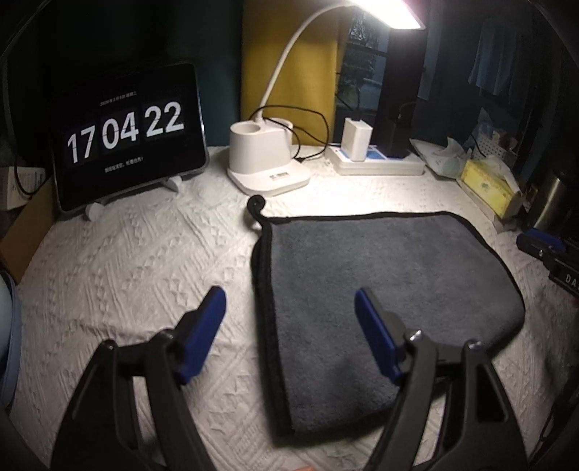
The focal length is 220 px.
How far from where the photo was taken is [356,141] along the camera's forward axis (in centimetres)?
30.0

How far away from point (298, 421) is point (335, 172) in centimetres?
32.5

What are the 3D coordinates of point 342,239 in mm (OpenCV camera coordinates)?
(54, 4, 221)

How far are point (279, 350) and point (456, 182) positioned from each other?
47.4 cm

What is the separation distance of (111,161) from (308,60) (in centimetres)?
31.1

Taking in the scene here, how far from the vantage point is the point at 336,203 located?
27.7cm

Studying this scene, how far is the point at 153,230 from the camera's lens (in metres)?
0.216

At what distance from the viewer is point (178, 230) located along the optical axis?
0.220 m

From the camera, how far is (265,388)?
0.408 feet

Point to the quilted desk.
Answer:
(144,261)

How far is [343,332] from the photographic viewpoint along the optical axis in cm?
14.5

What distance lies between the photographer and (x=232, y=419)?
0.346 feet

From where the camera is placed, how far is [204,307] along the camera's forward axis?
0.093 m

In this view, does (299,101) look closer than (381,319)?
No

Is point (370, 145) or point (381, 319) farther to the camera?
point (370, 145)

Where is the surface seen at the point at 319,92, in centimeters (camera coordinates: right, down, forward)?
(4.6, -21.6, 28.8)

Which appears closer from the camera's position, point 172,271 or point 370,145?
point 172,271

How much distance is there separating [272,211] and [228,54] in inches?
10.08
